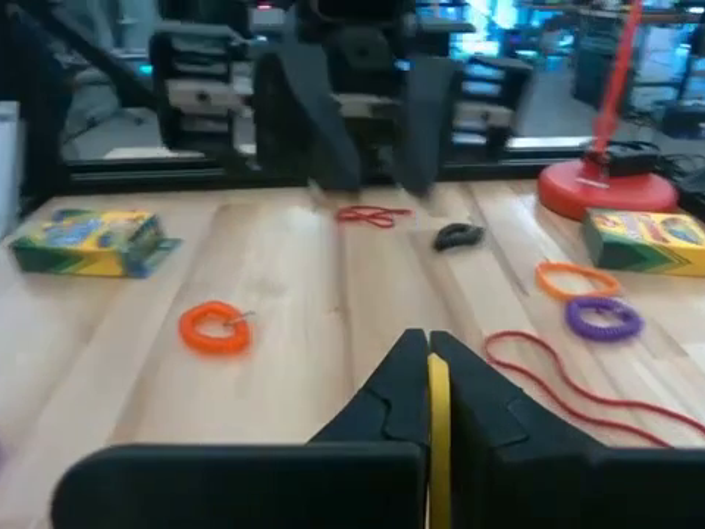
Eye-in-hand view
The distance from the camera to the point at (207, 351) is 13.1 in.
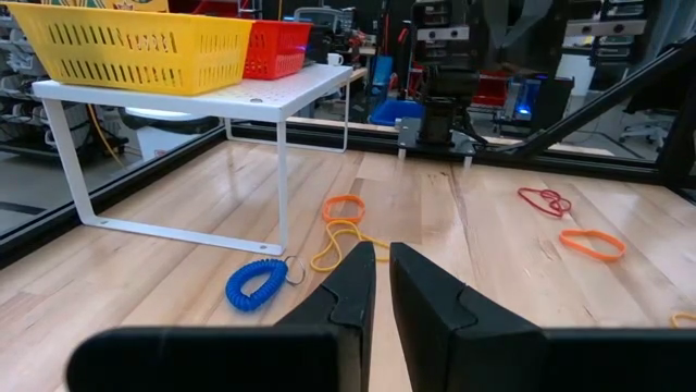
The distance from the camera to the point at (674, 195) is 20.1 in.
